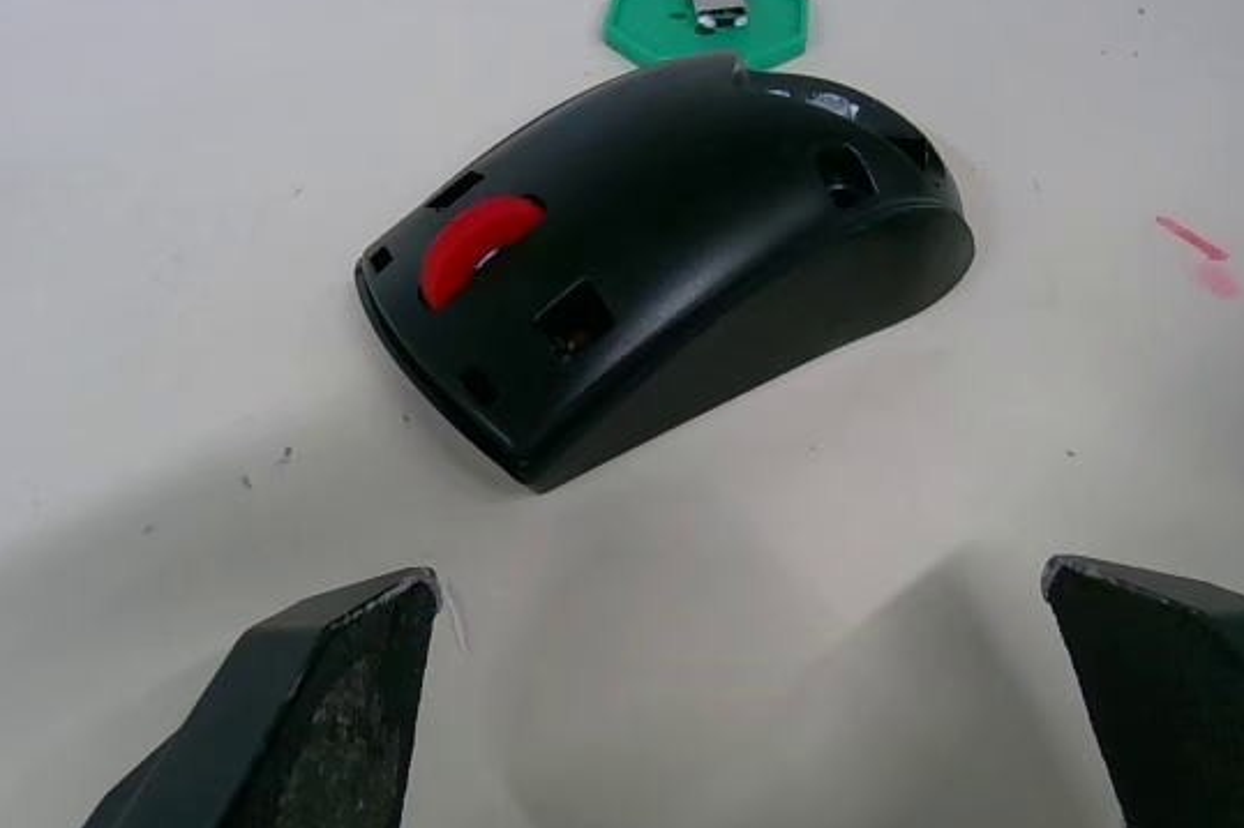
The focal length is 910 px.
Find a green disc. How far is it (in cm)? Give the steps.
Pixel: (649, 17)
Edges: (610, 11), (806, 19)
Size in the image = √((806 - 610)² + (19 - 11)²) = 196 px
True size ≈ 4.6 cm
Distance from the camera = focal length · true size / size in the image = 910 · 4.6 / 196 = 21.4 cm
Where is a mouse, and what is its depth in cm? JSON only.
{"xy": [707, 224], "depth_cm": 12.8}
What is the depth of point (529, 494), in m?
0.136
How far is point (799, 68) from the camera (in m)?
0.204
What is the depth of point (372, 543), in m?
0.130
